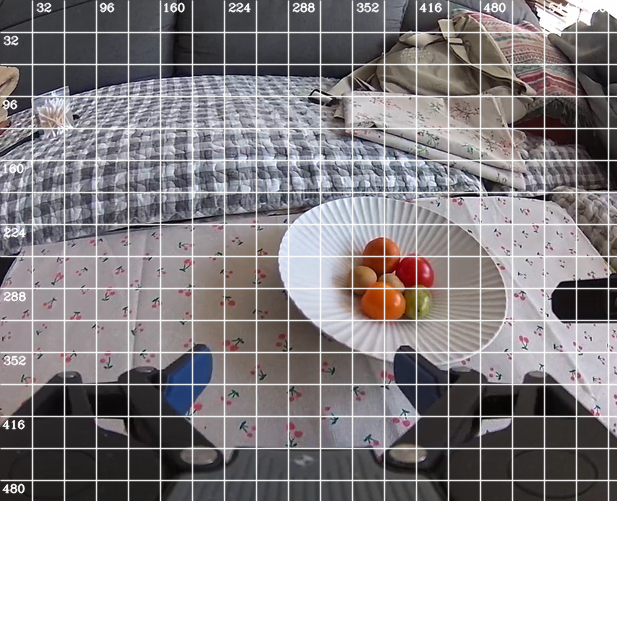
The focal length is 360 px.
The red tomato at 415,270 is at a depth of thirteen inches.
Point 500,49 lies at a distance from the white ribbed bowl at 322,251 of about twenty-seven inches.
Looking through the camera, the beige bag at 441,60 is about twenty-seven inches away.
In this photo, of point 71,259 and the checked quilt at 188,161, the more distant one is the checked quilt at 188,161.
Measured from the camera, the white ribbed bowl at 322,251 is thirteen inches away.
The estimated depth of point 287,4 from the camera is twenty-eight inches.
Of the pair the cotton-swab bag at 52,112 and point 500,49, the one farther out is point 500,49.
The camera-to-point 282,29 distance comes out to twenty-nine inches.
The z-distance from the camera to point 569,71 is twenty-three inches.
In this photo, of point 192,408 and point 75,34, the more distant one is point 75,34.
